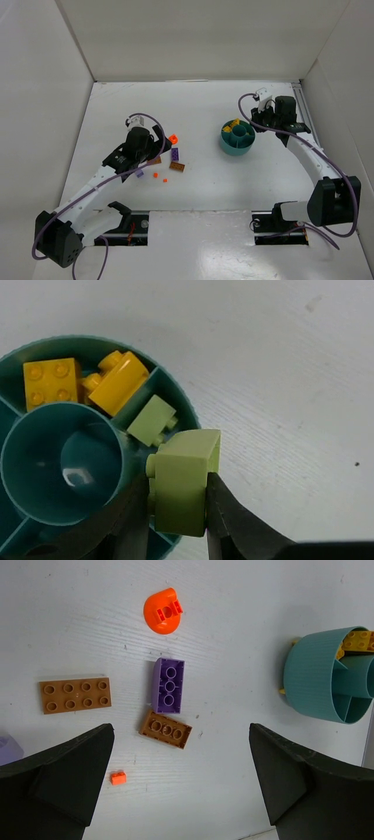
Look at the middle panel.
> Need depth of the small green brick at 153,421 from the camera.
Roughly 0.242 meters.
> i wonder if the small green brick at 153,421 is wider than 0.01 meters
Yes
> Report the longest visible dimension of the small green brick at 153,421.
About 0.032 meters.
